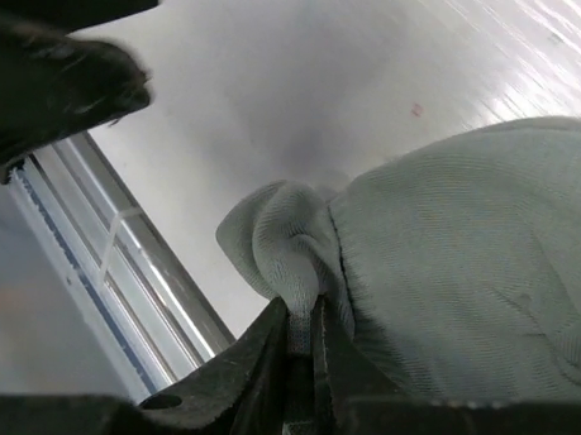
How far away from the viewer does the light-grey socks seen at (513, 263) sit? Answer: 10.6 cm
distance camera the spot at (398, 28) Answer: 12.9 cm
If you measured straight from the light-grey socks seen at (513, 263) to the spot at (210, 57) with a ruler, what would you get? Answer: 12.8 cm
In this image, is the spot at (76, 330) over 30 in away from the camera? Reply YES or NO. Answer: NO
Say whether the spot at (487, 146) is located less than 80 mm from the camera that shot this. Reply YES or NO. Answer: NO
